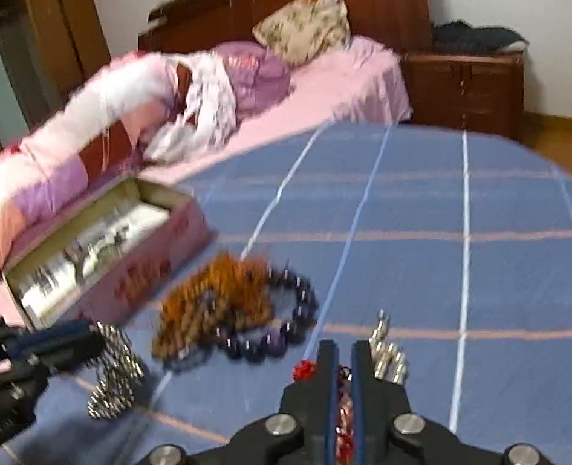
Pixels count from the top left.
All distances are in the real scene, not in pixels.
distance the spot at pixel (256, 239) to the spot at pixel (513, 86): 1.4 m
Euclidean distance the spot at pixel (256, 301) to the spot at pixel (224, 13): 2.2 m
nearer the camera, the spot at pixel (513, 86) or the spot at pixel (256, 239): The spot at pixel (256, 239)
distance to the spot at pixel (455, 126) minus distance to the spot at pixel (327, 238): 1.2 m
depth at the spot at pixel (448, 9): 1.5 m
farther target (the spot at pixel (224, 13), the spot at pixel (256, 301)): The spot at pixel (224, 13)
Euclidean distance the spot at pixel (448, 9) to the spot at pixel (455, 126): 0.7 m
